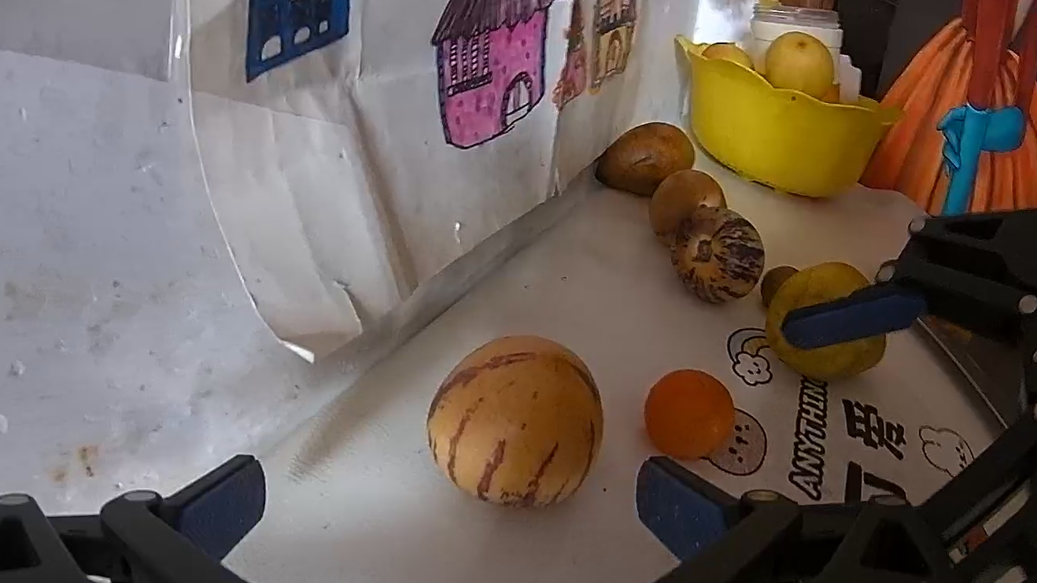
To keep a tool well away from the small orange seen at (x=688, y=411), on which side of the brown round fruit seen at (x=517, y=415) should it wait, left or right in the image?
left
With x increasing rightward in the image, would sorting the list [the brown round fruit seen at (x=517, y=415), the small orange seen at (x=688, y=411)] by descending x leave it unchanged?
no
